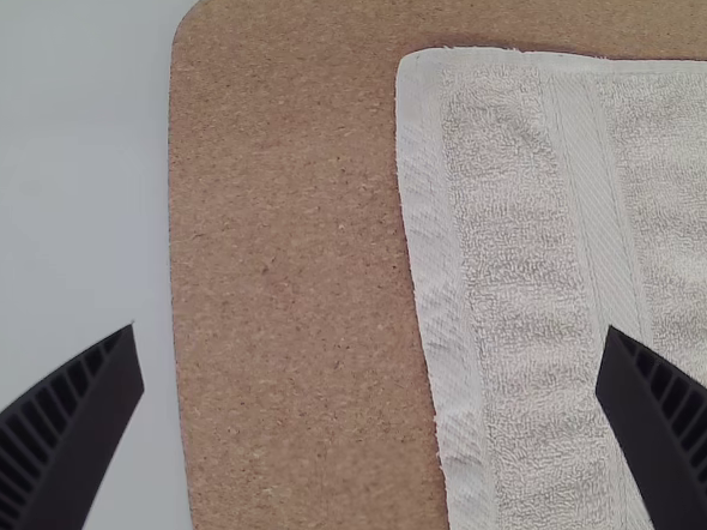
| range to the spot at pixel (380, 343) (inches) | 9.1 |
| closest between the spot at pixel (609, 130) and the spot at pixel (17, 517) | spot at pixel (17, 517) |
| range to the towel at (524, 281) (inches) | 9.3 |
